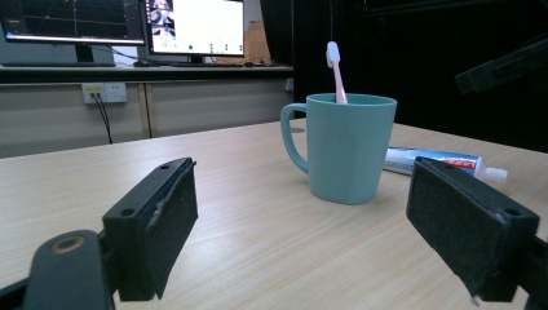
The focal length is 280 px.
### Looking at the picture, what's the actual width of the cup near 349,128 (mm)? Tell me briefly.
111 millimetres

### Please compute the straight-line distance between the cup near 349,128 and the toothbrush near 331,54. Measure in mm. Tell me briefly.
Close to 126 millimetres.

